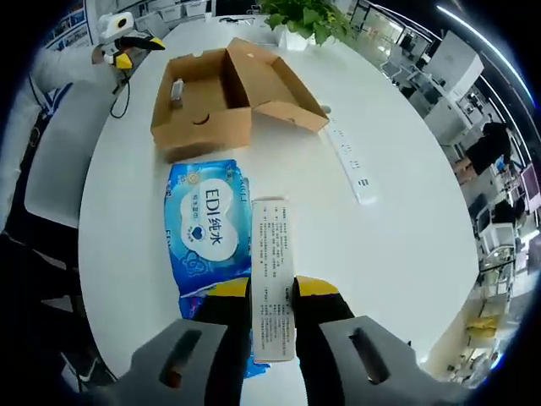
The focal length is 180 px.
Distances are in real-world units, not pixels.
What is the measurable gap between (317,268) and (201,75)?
20.82 inches

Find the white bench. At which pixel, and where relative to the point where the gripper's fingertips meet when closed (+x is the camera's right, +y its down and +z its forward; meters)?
[406,244], offset (0.261, 0.035, 0.151)

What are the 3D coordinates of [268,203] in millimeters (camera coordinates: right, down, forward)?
(-2, 2, 128)

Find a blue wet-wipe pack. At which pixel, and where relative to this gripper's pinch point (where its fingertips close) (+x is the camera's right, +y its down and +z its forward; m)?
(207, 224), offset (-0.092, -0.025, 0.084)

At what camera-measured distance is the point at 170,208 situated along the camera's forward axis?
0.215m

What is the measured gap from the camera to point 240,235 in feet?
0.696

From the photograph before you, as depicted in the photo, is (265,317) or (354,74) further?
(354,74)

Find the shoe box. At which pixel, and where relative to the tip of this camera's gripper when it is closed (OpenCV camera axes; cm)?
(221, 93), offset (-13.1, -31.2, 23.4)

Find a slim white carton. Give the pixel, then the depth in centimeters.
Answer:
[272, 276], 10.6 centimeters

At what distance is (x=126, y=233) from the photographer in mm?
218

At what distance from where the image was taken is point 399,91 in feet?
1.934

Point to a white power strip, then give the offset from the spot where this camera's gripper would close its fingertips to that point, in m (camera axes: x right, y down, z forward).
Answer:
(351, 161), offset (0.151, -0.135, 0.205)

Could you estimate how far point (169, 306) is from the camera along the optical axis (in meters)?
0.191

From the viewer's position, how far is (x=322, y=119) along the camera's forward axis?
299 millimetres

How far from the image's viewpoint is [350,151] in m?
0.343

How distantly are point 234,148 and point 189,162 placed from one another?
3.31 inches

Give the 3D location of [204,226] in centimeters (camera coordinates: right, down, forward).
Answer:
(-8.4, 3.2, 21.0)

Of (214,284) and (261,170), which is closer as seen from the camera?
(214,284)

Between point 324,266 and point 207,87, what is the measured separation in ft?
1.549

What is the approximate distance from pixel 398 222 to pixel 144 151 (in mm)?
529

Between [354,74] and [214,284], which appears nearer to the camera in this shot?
[214,284]

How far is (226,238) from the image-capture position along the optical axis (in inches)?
8.18
